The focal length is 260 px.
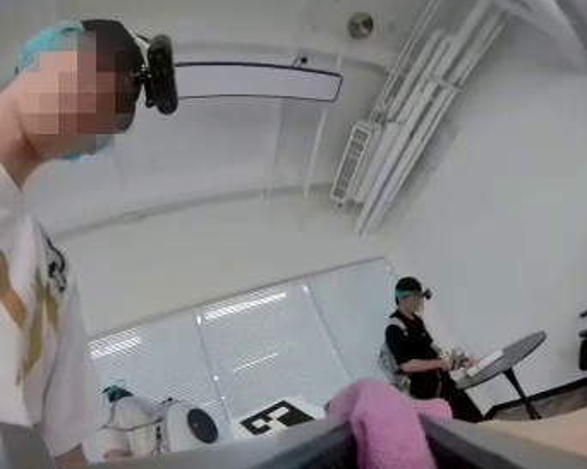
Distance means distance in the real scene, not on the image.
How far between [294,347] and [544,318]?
7.355ft

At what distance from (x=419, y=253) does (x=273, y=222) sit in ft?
5.672

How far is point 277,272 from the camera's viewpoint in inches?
107.71

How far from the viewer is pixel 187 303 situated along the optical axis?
2.438 metres

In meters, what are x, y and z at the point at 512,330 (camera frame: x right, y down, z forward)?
(1.891, 0.815, 1.615)

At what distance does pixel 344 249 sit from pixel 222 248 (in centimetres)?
132.7

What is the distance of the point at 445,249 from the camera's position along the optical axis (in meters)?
2.363

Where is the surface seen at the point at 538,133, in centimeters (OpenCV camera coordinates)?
(172.7, -89.6, 136.5)

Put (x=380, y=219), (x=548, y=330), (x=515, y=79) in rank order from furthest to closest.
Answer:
(x=380, y=219)
(x=515, y=79)
(x=548, y=330)

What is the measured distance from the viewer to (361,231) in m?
3.135

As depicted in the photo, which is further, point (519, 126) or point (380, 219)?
point (380, 219)

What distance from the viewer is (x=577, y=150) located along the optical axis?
3.550 ft

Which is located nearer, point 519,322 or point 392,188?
point 519,322

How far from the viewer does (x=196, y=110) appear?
225.1cm

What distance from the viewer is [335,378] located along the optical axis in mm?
2102

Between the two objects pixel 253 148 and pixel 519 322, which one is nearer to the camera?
pixel 519 322

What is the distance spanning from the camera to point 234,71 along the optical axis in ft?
5.121

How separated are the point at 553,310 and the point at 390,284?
175.2 cm

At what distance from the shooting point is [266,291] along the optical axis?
2.614 m

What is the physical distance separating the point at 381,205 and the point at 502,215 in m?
1.322

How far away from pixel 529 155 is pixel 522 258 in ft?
2.820

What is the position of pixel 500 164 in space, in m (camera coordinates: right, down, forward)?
(1.650, -0.687, 1.713)

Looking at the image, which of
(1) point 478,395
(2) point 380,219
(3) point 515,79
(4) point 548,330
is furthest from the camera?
(2) point 380,219
